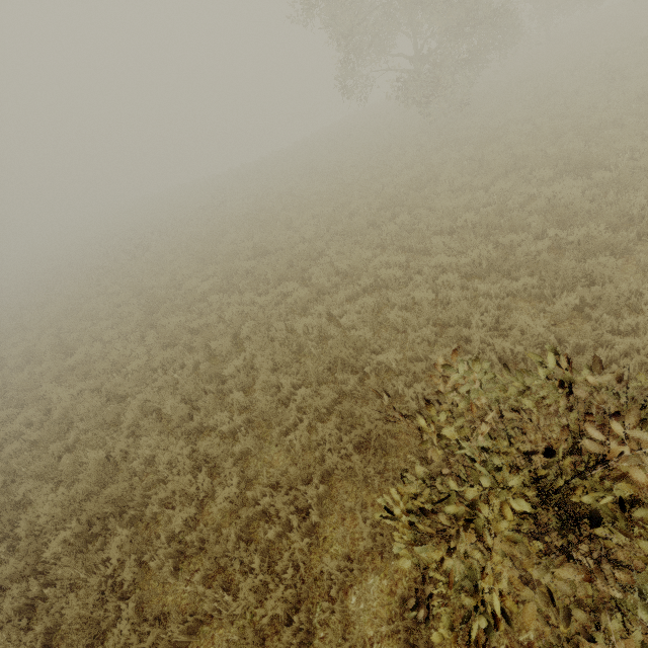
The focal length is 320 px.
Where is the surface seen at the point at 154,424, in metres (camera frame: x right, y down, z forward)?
(-3.67, 2.18, 7.01)

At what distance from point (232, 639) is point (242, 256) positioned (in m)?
11.4

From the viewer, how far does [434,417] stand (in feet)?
8.09

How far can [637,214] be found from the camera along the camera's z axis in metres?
6.83

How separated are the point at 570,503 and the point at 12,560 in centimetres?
814

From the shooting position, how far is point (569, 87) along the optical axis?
47.6ft

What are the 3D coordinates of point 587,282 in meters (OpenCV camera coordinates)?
(4.73, -0.74, 5.82)

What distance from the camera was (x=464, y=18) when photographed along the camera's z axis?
14.8 metres

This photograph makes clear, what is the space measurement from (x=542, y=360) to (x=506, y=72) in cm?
2801

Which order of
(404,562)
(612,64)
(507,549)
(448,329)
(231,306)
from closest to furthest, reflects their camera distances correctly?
1. (507,549)
2. (404,562)
3. (448,329)
4. (231,306)
5. (612,64)

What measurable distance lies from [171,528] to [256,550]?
155cm

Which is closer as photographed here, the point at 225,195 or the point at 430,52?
the point at 430,52

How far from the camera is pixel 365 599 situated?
12.4ft

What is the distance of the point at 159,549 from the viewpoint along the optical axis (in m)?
4.77

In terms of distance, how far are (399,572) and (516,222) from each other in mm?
7685

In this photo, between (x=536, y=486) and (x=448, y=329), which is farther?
(x=448, y=329)

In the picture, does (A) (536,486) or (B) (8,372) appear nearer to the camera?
(A) (536,486)

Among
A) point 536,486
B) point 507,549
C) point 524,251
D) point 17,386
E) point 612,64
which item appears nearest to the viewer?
point 507,549

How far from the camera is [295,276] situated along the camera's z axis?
10.4 meters

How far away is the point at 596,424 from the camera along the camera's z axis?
6.75 feet

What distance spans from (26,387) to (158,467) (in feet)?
27.4
